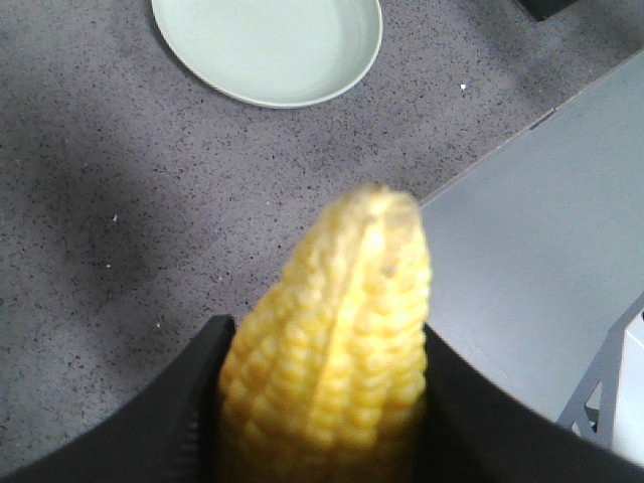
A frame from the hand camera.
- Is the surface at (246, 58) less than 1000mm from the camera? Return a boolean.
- true
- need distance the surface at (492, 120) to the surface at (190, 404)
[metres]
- The distance is about 0.457m.
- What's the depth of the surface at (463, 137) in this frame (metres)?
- I'd estimate 0.462m.
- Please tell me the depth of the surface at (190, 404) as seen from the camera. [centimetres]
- Approximately 8.2cm.
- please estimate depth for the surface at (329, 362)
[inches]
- About 3.4in from the camera.
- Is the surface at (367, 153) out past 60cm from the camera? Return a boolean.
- false
